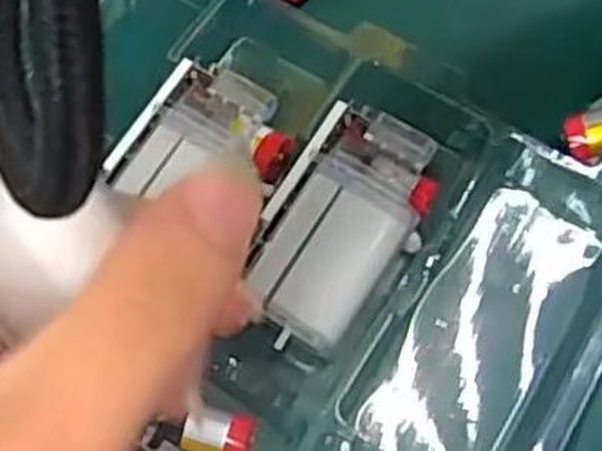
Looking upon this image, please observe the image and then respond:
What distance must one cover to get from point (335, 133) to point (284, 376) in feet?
0.27

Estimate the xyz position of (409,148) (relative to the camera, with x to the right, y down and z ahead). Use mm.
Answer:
(36, -26, 312)

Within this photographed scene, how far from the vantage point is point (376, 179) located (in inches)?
12.10

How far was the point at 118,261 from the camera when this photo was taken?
0.458ft

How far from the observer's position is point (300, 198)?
0.994ft

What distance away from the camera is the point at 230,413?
29.1 cm

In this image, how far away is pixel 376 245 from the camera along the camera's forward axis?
0.30m

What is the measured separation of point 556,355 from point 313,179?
0.11 meters

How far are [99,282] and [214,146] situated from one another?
0.567 ft

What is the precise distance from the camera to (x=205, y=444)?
0.28 m

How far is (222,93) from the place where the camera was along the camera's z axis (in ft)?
1.05

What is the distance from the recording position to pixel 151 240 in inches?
5.62

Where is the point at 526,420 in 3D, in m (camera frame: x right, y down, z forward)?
(0.077, 0.067, 0.329)

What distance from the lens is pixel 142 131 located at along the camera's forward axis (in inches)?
12.37

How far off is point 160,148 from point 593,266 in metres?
0.15

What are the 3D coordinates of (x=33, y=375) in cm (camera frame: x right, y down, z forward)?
(-3.8, 2.1, 13.0)
